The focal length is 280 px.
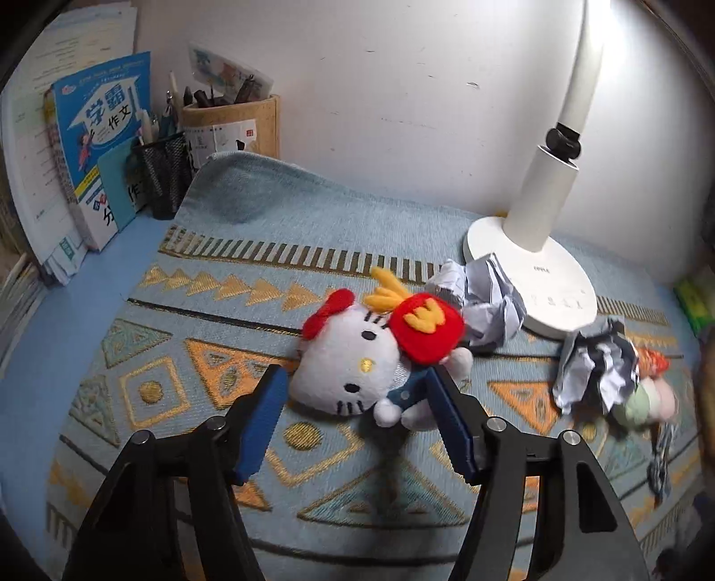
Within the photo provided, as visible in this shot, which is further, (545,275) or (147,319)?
(545,275)

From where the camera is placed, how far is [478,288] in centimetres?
15.4

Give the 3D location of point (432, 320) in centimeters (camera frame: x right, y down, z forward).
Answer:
(3.5, 1.0, 12.1)

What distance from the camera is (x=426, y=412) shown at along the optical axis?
0.110m

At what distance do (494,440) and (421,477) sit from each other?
7.0 cm

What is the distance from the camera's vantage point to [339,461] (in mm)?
120

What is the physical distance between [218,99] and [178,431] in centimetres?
26.4

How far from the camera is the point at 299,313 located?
180 millimetres

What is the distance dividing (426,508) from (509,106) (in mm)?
334

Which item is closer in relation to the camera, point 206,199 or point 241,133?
point 241,133

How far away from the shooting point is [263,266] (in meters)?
0.207

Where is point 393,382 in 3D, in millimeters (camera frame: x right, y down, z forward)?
(18, 38, 120)

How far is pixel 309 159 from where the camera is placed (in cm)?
26.4

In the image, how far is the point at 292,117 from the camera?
0.232 metres

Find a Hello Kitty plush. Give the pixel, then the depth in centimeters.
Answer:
(344,371), 11.8 centimeters

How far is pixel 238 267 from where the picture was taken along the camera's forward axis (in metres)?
0.204

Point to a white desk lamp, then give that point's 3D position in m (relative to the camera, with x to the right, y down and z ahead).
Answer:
(536,268), at (0.168, -0.027, 0.213)

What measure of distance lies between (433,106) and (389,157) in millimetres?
73

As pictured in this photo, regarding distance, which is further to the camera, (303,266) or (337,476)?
(303,266)
